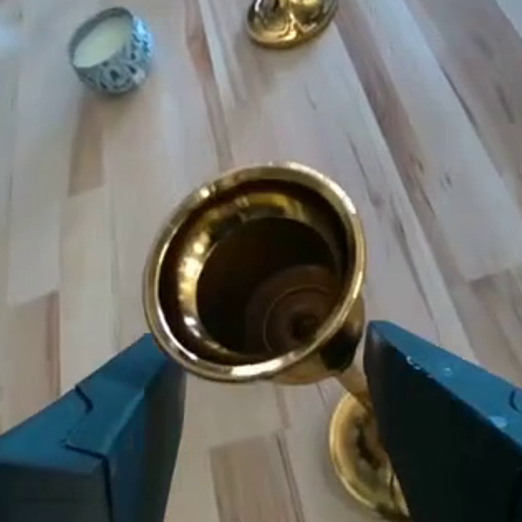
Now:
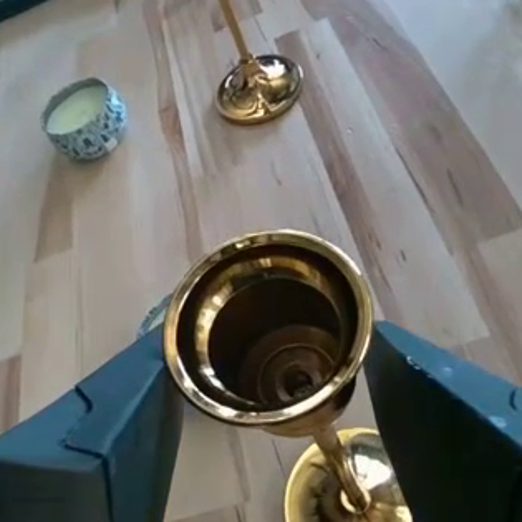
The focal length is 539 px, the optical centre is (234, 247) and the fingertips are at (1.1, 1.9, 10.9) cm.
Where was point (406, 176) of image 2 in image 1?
[451, 93]
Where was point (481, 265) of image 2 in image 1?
out of view
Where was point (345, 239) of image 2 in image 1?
[385, 163]
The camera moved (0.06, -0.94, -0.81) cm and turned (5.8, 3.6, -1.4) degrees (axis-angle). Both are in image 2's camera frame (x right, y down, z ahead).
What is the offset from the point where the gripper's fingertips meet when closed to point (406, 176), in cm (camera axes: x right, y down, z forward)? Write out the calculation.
Match in image 1: (451, 93)
Lens distortion: small
With the camera's turn undone = (451, 93) rotated by (-5.8, -3.6, 1.4) degrees = (411, 158)
Parallax in y = 158 − 176 = -18 px
Pixels from centre = 158 − 247 = -89 px
Depth = (focal length × move down − pixels from centre × move ahead) / parallax = (539 × (-0.94) − (-89) × (-0.81)) / (-18) = (-506.66 − 72.09) / (-18) = -578.75 / (-18) = 32.2 cm
Right of the camera = (x − centre x) × depth / focal length = (406 − 234) × 32.2 / 539 = 10.3 cm
Down from the camera = (y − centre y) × depth / focal length = (176 − 247) × 32.2 / 539 = -4.2 cm
Offset = (right, down, depth) − fingertips = (10.3, -4.2, 32.2) − (1.1, 1.9, 10.9) = (9.2, -6.1, 21.3) cm
Between the fingers? no
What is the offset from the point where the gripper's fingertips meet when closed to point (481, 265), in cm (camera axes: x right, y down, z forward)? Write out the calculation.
Match in image 1: out of view, so can't triangulate
Depth by eye ≈ 27.8 cm
Right of the camera = (x − centre x) × depth / focal length = (481 − 234) × 27.8 / 539 = 12.7 cm
Down from the camera = (y − centre y) × depth / focal length = (265 − 247) × 27.8 / 539 = 0.9 cm
Offset = (right, down, depth) − fingertips = (12.7, 0.9, 27.8) − (1.1, 1.9, 10.9) = (11.6, -1.0, 16.9) cm
Between the fingers? no
